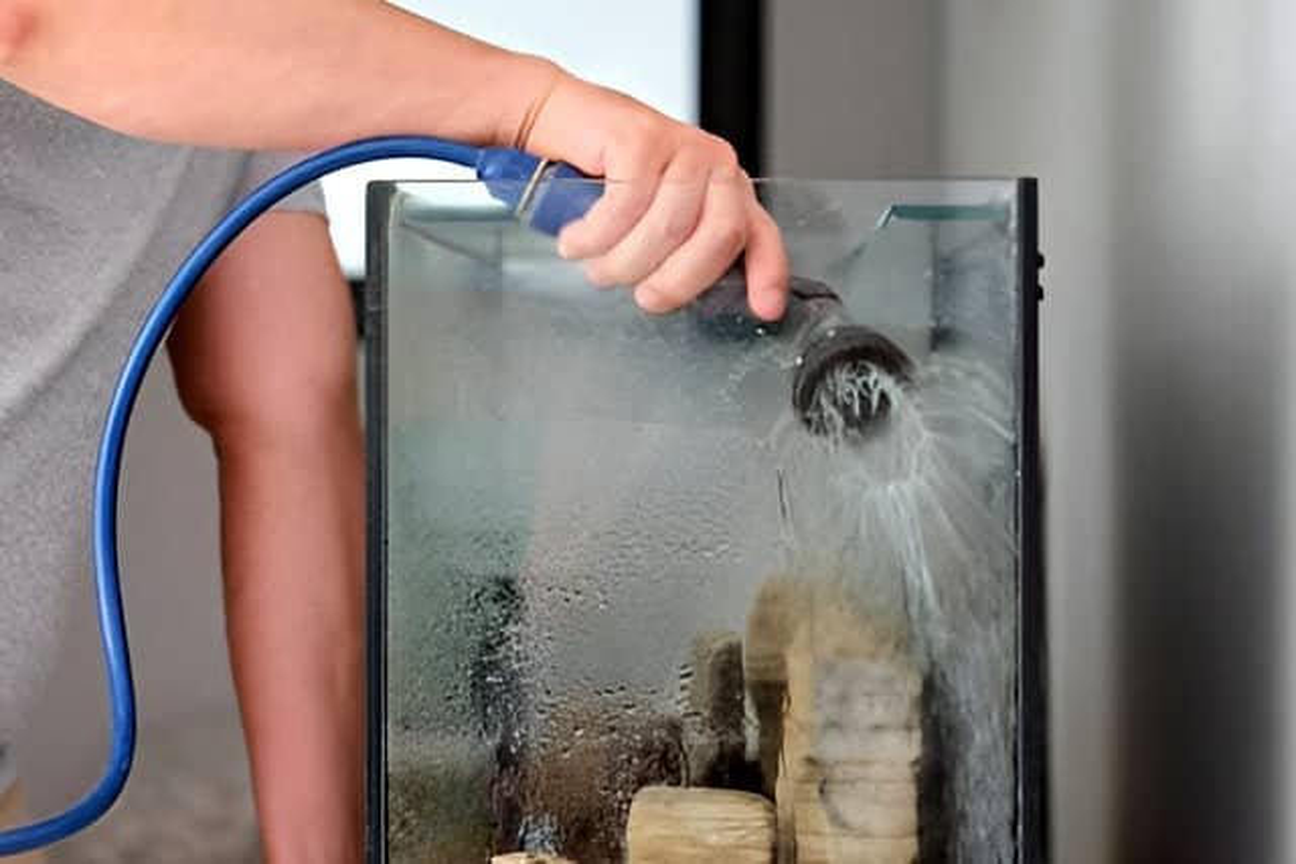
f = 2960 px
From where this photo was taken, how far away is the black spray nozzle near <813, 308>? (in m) 1.34
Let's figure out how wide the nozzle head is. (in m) 0.05
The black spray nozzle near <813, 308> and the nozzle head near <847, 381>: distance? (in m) 0.04
